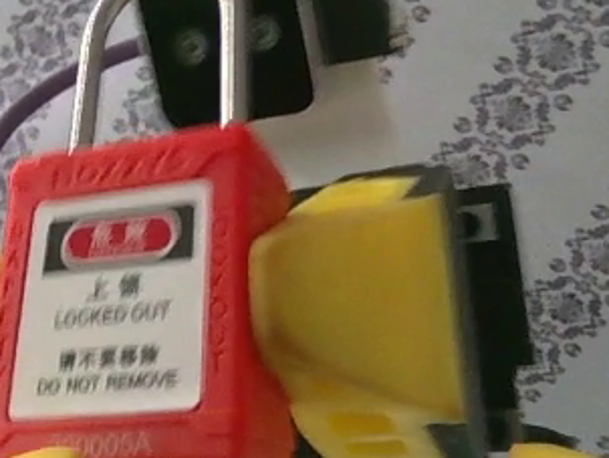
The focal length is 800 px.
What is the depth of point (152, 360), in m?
0.101
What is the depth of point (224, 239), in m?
0.104
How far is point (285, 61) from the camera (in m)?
0.186
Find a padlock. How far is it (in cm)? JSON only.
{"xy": [126, 362], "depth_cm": 10.2}
